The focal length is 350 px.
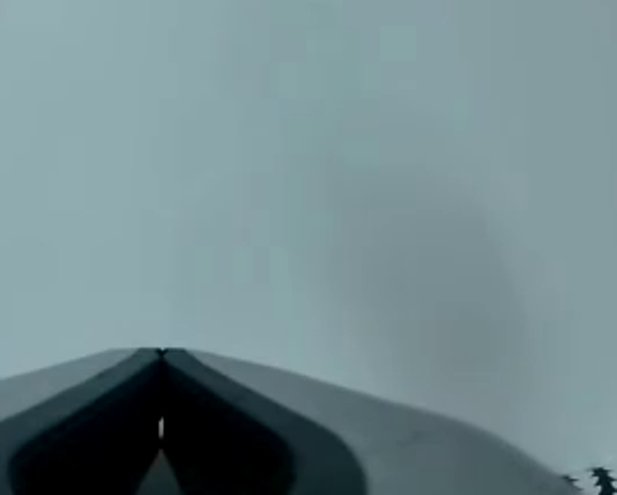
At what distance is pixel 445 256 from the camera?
0.49 m

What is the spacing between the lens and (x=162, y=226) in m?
0.53

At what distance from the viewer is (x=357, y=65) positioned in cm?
48.5

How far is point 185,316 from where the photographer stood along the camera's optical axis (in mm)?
535

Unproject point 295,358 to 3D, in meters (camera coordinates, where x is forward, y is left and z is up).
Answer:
(0.523, 0.013, -0.158)

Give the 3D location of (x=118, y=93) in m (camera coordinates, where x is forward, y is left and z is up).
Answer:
(0.520, 0.329, 0.278)

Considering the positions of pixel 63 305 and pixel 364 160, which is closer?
pixel 364 160

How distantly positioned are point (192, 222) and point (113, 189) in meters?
0.17

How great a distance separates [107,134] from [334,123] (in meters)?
0.40

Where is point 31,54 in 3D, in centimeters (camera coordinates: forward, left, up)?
(52.8, 59.8, 43.4)

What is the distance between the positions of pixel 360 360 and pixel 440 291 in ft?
0.46

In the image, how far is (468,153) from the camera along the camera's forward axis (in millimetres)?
481

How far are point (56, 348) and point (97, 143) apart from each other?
0.43 m

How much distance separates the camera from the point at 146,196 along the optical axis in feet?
1.74

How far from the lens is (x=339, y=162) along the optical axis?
0.50 m

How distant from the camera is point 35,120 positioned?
540 millimetres

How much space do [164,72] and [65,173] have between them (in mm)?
283

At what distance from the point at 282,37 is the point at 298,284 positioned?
37.2 cm

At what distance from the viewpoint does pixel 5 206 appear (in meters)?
0.56
